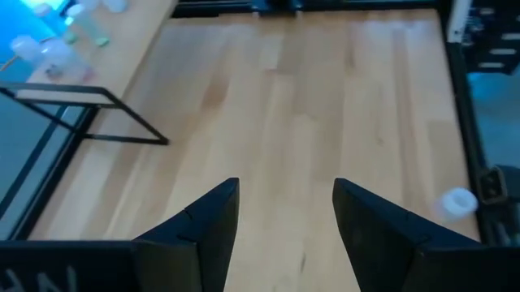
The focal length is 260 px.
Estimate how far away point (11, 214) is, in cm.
47.6
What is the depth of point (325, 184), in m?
0.426
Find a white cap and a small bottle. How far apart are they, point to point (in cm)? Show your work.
White cap: at (26, 47), depth ≈ 38.6 cm
Small bottle: at (76, 12), depth ≈ 39.7 cm
Offset in the image plane ≈ 8.8 cm
Depth offset = 39.7 - 38.6 = 1.1 cm
Total distance = √(offset in the image plane² + depth offset²) = √(8.8² + 1.1²) = 8.9 cm
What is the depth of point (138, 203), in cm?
46.2
